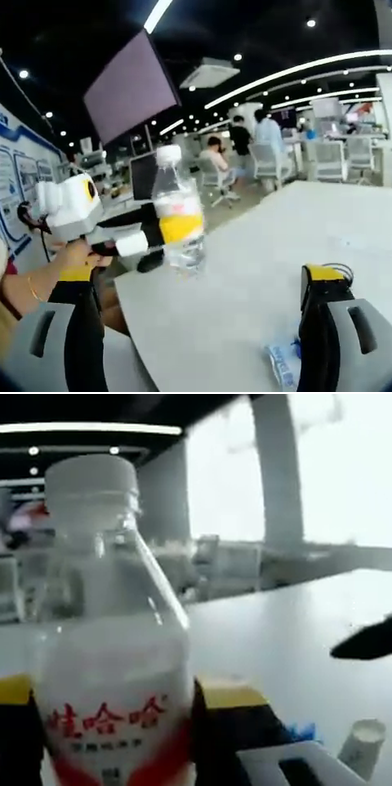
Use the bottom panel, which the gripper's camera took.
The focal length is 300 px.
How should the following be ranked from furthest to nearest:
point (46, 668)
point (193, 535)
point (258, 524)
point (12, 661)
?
1. point (193, 535)
2. point (258, 524)
3. point (12, 661)
4. point (46, 668)

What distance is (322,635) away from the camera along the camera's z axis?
873 millimetres

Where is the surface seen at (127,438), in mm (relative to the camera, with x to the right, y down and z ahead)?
(-1107, -2650, 4756)

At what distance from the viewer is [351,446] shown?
2.165m

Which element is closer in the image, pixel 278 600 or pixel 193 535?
pixel 278 600

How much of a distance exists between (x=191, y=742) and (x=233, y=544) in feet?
9.567

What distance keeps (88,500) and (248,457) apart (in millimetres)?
3654

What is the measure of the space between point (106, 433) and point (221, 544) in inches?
120.34

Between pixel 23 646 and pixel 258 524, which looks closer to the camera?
pixel 23 646

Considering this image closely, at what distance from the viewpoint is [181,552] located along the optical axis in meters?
3.538

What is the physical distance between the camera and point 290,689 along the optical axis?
1.940 feet

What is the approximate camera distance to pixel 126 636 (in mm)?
77

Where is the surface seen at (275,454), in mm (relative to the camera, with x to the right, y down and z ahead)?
(929, -1386, 2963)

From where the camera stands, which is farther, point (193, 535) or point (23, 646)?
point (193, 535)

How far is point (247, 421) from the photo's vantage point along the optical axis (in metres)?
3.203

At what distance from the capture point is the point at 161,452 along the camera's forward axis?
515.9 cm

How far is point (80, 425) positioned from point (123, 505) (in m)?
4.263

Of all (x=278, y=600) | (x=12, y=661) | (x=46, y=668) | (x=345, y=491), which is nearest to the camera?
(x=46, y=668)

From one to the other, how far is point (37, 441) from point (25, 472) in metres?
0.869

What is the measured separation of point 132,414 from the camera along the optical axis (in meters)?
3.632

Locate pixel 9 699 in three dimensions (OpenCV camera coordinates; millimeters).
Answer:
(-58, 38, 81)

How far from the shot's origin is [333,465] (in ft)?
7.816

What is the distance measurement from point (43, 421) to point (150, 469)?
106.43 inches
